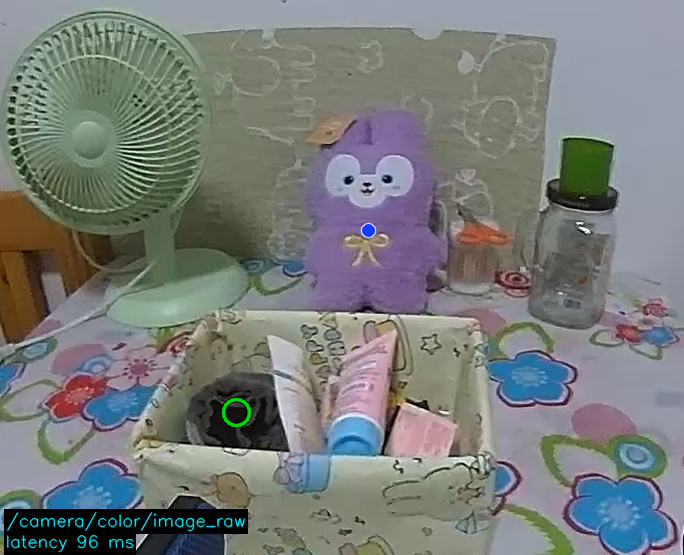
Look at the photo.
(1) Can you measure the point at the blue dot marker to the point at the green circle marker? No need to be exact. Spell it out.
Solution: three hundred five millimetres
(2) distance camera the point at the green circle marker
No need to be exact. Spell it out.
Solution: three hundred fifty-seven millimetres
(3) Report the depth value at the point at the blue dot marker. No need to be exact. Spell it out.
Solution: six hundred twenty-one millimetres
